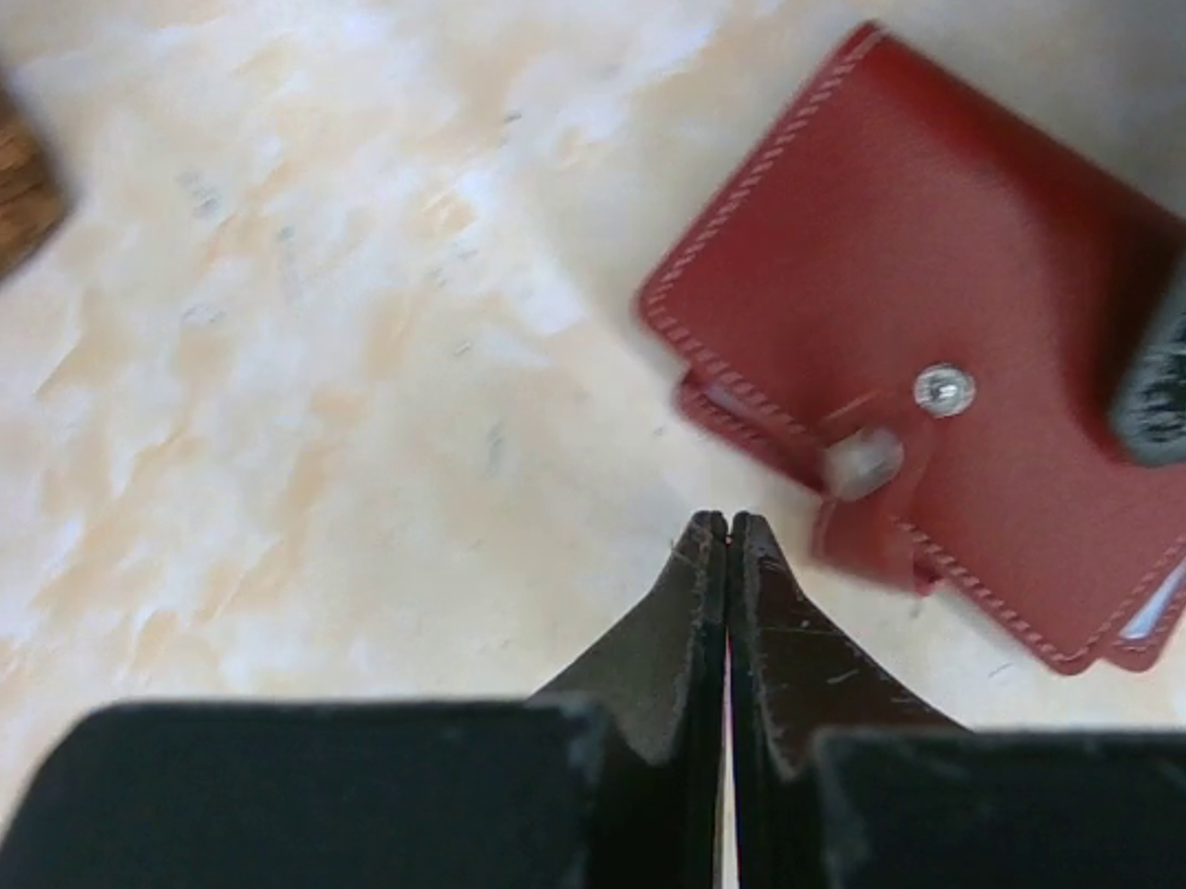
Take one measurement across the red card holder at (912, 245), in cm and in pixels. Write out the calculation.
Actual size ≈ 8.3 cm
Edges: (839, 567), (1093, 168)
Apparent size = √((1093 - 839)² + (567 - 168)²) = 473 px
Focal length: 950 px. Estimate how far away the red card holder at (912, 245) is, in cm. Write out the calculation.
Depth = focal length · actual size / apparent size = 950 · 8.3 / 473 = 16.7 cm
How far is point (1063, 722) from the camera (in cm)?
18.3
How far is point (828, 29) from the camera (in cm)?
18.1
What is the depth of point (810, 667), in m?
0.087
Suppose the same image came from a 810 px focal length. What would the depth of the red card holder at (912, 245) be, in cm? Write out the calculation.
Depth = focal length · actual size / apparent size = 810 · 8.3 / 473 = 14.2 cm
